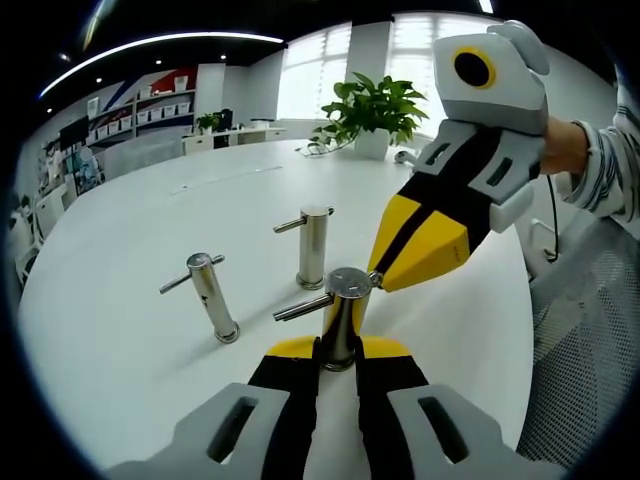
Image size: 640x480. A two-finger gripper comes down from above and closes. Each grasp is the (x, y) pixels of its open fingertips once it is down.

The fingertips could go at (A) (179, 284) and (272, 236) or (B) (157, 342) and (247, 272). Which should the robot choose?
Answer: B

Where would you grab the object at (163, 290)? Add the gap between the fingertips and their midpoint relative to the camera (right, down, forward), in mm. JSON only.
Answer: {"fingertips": [[169, 299], [251, 313]], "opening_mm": 56, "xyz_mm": [-72, 35, 100]}

